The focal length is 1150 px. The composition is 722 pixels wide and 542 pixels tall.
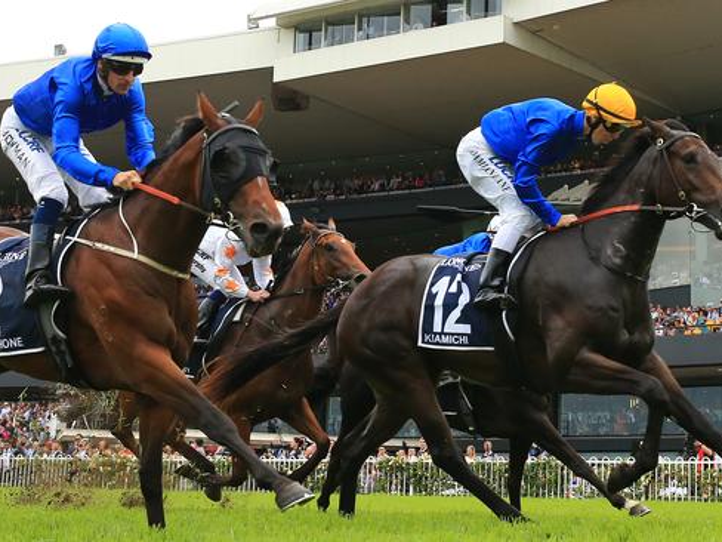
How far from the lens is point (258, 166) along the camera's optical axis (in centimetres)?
524

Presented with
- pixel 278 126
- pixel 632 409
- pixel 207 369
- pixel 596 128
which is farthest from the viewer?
pixel 278 126

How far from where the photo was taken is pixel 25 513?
7.54m

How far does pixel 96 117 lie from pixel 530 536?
320cm

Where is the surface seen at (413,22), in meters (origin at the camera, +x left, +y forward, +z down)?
(-1.28, 28.08, -6.05)

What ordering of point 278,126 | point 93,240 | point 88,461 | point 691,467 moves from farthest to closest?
1. point 278,126
2. point 691,467
3. point 88,461
4. point 93,240

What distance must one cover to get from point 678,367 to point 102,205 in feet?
69.1

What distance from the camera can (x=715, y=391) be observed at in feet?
91.0

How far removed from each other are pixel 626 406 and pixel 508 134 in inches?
831

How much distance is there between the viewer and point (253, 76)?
3087 cm

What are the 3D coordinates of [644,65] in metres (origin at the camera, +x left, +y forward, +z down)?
(-7.02, 28.65, -5.08)

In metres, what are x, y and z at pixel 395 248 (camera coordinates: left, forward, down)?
(-1.23, 40.63, -0.81)

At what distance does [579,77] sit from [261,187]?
81.2ft

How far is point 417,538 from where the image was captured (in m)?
5.09

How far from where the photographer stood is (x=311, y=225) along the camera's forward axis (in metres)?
9.80

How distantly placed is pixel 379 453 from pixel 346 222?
1773 cm

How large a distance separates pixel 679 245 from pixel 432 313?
18.4 m

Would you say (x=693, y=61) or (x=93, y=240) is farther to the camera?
(x=693, y=61)

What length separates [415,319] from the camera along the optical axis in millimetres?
7545

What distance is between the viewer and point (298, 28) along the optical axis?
2992cm

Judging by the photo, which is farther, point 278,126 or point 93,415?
point 278,126

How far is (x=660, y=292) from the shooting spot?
82.5 ft

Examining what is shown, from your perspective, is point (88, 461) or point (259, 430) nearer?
point (88, 461)
